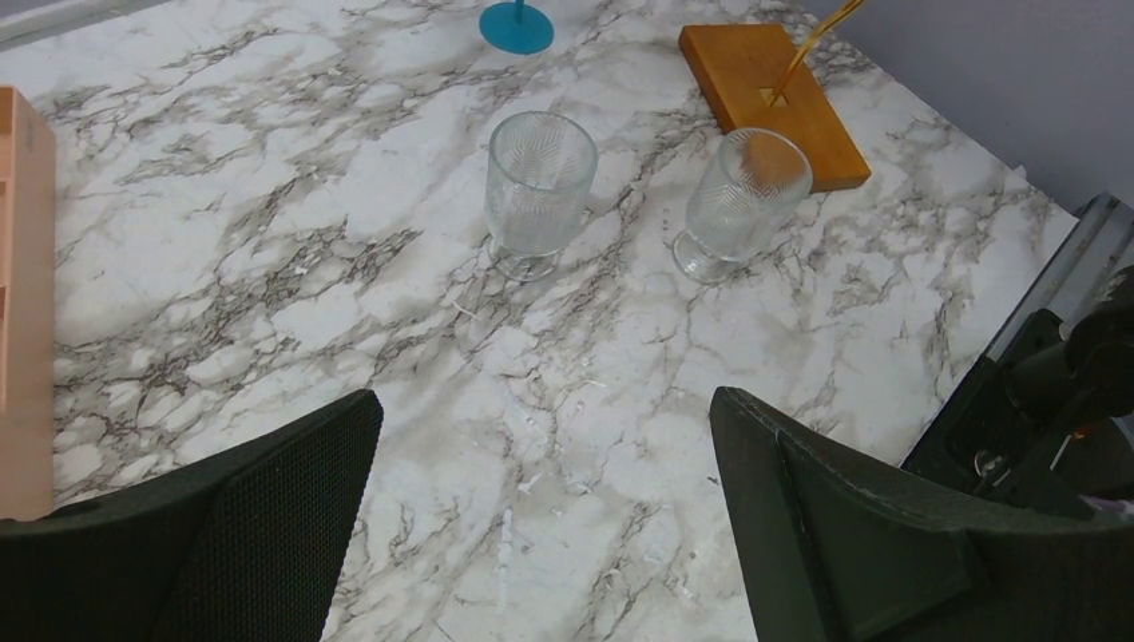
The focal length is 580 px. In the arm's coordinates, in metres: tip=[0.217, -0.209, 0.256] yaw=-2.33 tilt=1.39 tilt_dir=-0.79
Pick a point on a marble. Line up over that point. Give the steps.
Marble: pixel (273, 126)
Where the gripper would land: (492, 547)
Gap right in the picture ≈ -0.198 m
Gap up in the picture ≈ 0.319 m
Picture right, in the arm's axes = (cos(yaw), sin(yaw)) = (cos(-2.33), sin(-2.33)) = (-0.688, -0.725)
Picture up, in the arm's axes = (-sin(yaw), cos(yaw)) = (0.725, -0.688)
Move = gap right × picture right + gap up × picture up = -0.198 × (-0.688, -0.725) + 0.319 × (0.725, -0.688) = (0.367, -0.076) m
New position = tip + move = (0.217, -0.209) + (0.367, -0.076) = (0.584, -0.285) m
Length of the move = √(0.367² + (-0.076)²) = 0.375 m
Lined up already (within 0.02 m)? 0.375 ≥ 0.02, so no
